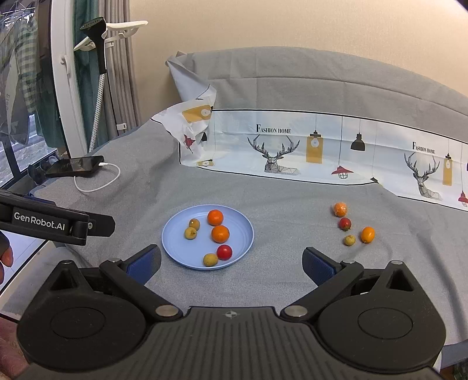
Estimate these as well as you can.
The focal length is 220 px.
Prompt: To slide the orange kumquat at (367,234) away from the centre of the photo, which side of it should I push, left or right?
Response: left

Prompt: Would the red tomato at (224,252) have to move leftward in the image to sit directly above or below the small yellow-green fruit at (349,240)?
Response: no

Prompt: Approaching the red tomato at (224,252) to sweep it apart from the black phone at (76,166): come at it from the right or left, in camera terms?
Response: left

